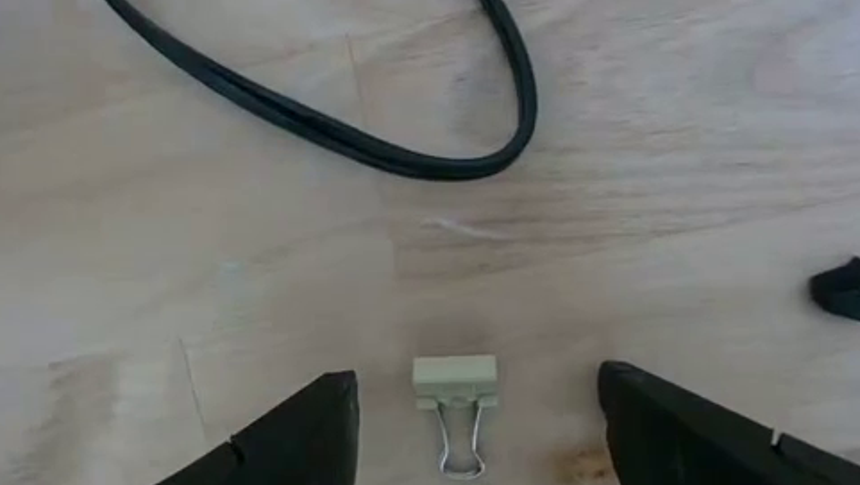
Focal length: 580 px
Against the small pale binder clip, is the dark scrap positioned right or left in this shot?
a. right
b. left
a
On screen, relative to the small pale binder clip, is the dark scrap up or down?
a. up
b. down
a
